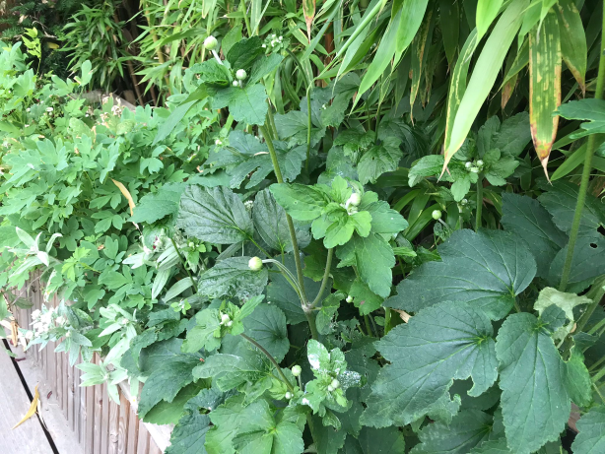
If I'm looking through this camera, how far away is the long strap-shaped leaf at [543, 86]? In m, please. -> I'd say 0.369 meters.
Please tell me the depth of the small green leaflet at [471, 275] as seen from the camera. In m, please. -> Around 0.411 meters.
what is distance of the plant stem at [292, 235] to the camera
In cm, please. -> Its depth is about 41.8 centimeters.
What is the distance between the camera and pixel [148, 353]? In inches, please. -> The depth is 21.5 inches.
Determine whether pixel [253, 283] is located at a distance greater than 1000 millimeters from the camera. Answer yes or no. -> No
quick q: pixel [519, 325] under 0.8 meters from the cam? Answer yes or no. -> Yes
